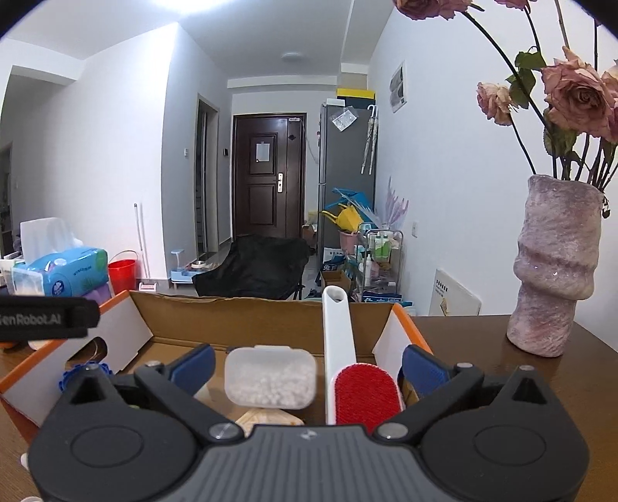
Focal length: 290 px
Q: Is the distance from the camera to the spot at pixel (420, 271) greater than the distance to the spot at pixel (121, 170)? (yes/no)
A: no
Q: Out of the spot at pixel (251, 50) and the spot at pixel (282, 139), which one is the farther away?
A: the spot at pixel (282, 139)
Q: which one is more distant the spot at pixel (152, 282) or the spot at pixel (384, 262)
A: the spot at pixel (152, 282)
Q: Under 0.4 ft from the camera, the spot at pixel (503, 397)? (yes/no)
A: yes
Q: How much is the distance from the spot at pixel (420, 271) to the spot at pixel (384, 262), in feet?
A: 1.1 ft
